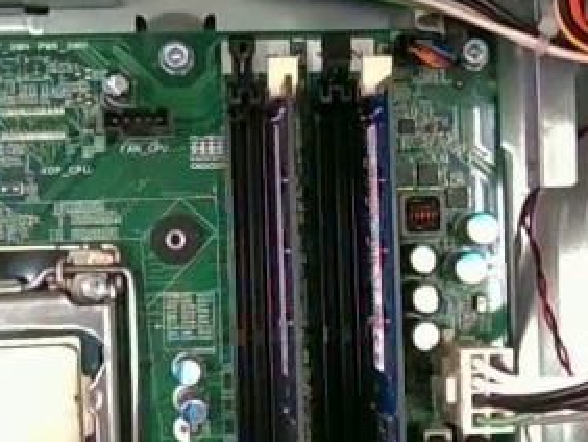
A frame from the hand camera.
The spot at [259, 436] closer than 40 cm to the lens? Answer: Yep
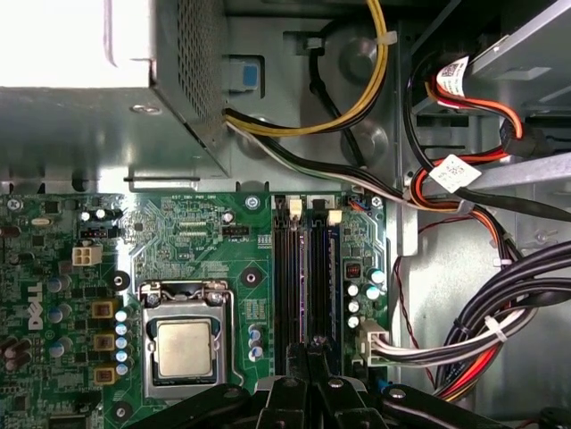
The power supply box seen at [98, 116] closer than 10 cm to the lens? Answer: Yep
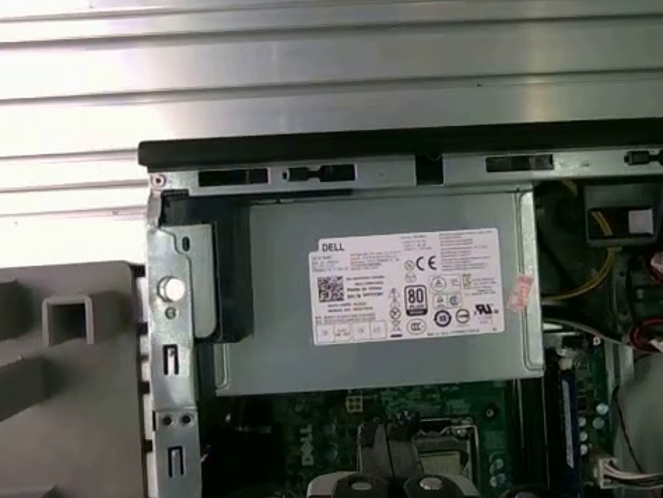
The spot at [133, 335] closer than 51 cm to the lens? Answer: Yep
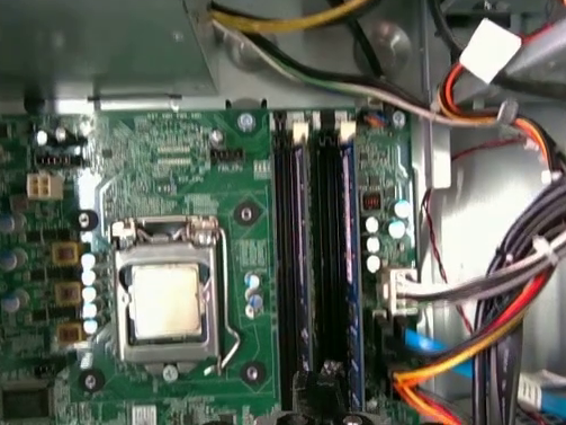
The green motherboard seen at [167, 152] closer than 40 cm to the lens? Answer: Yep
